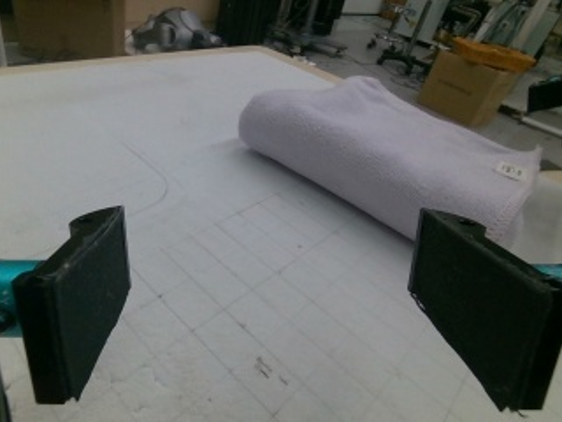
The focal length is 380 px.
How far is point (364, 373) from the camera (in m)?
0.165
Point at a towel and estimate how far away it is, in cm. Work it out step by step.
Pixel: (403, 162)
Opposite edges: (251, 100), (519, 211)
Apparent size = sqrt((519 - 251)^2 + (211 - 100)^2) = 290 px
Actual size ≈ 18.1 cm
Distance = focal length * actual size / apparent size = 380 * 18.1 / 290 = 23.7 cm
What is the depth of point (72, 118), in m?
0.300
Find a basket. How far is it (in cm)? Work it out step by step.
Pixel: (494, 57)
Opposite edges: (454, 46), (530, 65)
Apparent size = sqrt((530 - 454)^2 + (65 - 46)^2) = 78 px
Actual size ≈ 46.5 cm
Distance = focal length * actual size / apparent size = 380 * 46.5 / 78 = 226.5 cm
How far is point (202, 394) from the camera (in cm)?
14.5
